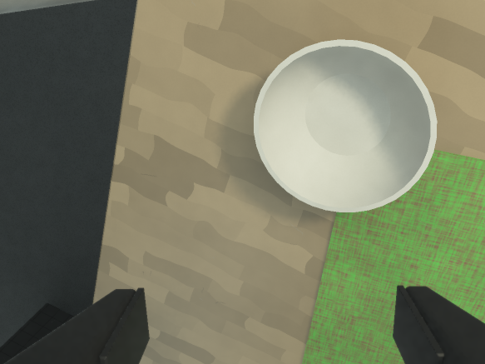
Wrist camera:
**Question:** What's the sideways correction so the jaws line up with the bowl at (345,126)?
**Answer:** My estimate is 4.6 cm right.

**Question:** Compute the up-down displacement of the bowl from the gripper's pointing axis in the end effector's frame.
**Answer:** Looks like 2.7 cm up.

**Question:** Camera frame question: should the TCP go up or down to point at the spot at (302,32)?
**Answer:** Shift up.

**Question:** Which way must you shift to be aligned with the spot at (212,55): left or right?
**Answer:** Pretty sure it's left.

**Question:** How far ahead of the fingertips, in the direction they point, is the bowl?
**Answer:** The bowl: 15.4 cm.

**Question:** I'd like to know the vertical offset, gripper frame, from my fingers' line to the spot at (151,92).
**Answer:** 4.4 cm up in the tool frame.

